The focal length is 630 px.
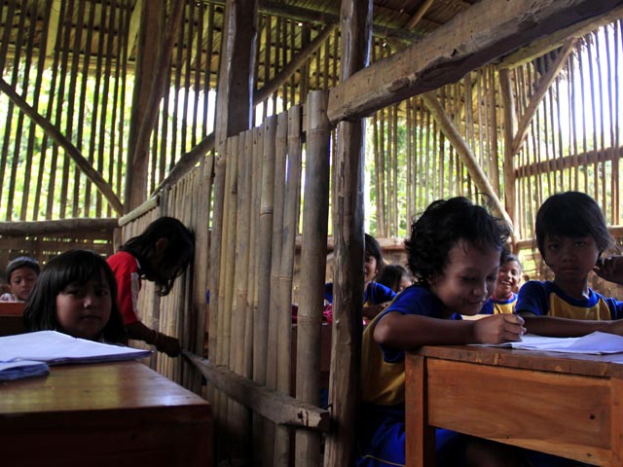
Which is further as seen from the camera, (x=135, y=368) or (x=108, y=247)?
(x=108, y=247)

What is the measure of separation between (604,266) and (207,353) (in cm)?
210

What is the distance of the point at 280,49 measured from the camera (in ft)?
23.7

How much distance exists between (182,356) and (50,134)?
3.51 metres

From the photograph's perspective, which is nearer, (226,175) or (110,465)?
(110,465)

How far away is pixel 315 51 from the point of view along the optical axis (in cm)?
735

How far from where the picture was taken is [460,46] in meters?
1.69

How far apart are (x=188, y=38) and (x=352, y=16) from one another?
4.76 meters

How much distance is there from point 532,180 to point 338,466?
22.6 ft

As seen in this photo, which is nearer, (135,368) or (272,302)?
(135,368)

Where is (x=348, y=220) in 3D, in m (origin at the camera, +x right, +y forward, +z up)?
(0.13, 2.17, 0.05)

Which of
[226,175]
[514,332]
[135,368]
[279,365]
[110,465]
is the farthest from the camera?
[226,175]

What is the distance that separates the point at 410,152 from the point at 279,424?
631 centimetres

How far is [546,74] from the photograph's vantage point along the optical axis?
26.2 feet

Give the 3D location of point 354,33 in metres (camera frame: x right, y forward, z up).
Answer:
(0.16, 2.31, 0.74)

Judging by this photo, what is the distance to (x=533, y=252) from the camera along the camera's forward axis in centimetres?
804

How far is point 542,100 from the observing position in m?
8.12

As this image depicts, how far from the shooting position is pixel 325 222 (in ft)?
7.35

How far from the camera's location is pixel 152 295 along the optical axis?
196 inches

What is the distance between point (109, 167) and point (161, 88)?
1.09m

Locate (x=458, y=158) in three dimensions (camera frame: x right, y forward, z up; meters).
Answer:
(1.98, 8.42, 1.02)

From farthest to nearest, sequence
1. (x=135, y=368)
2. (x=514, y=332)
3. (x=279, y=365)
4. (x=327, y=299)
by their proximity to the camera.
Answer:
1. (x=327, y=299)
2. (x=279, y=365)
3. (x=514, y=332)
4. (x=135, y=368)

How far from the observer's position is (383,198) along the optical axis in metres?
7.79
